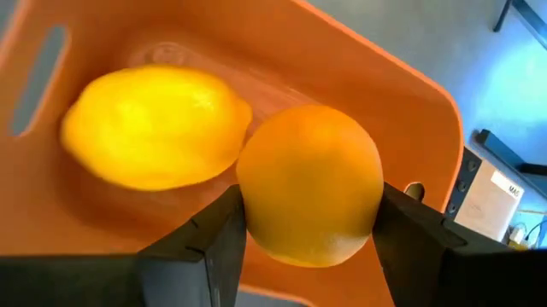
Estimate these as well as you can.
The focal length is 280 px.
If the gripper always grabs whichever remaining object is closest to the camera, would it grab the orange fruit at (309,184) later than the yellow lemon? no
If the yellow lemon and the orange fruit at (309,184) got mixed up and traded places, where would the yellow lemon sit relative to the orange fruit at (309,184) afterward, left or right? right
The yellow lemon sits toward which compass direction, east or west, if this photo was taken with the camera level and looking north? west
